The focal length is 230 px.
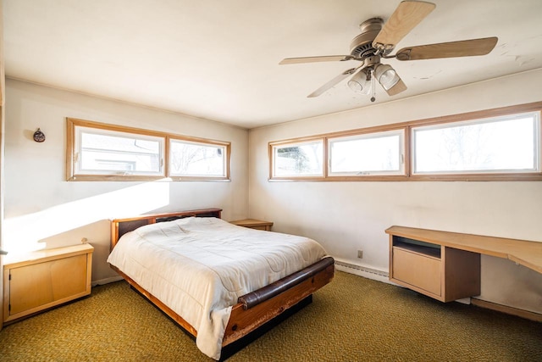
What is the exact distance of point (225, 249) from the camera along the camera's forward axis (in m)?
2.39

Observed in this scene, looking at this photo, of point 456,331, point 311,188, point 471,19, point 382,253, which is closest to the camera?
point 471,19

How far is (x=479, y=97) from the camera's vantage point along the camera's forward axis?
2523mm

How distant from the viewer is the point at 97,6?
1.46 metres

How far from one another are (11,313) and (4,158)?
152 cm

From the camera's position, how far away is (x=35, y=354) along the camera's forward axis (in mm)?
1778

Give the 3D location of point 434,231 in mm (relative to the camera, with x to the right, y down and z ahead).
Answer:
(1901, 590, 2713)

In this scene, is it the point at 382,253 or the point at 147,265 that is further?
the point at 382,253

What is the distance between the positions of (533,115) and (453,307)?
2.09m

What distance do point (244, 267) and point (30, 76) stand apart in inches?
117

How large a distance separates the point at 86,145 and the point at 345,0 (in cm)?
325

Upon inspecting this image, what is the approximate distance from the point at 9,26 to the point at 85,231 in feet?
7.04

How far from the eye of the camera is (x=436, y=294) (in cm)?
235

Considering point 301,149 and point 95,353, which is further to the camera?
point 301,149

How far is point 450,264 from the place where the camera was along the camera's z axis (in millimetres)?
2314

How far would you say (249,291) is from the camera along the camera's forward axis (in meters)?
1.86

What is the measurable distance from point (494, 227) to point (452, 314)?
1.00 metres

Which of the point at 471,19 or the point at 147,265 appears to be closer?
the point at 471,19

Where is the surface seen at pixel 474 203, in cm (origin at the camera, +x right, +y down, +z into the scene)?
(221, 25, 254)

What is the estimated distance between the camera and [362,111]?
3375 mm

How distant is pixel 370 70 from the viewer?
167cm

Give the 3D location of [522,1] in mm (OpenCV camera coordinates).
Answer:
(1508, -1078, 1404)

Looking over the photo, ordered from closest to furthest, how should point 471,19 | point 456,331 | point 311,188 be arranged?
point 471,19 < point 456,331 < point 311,188
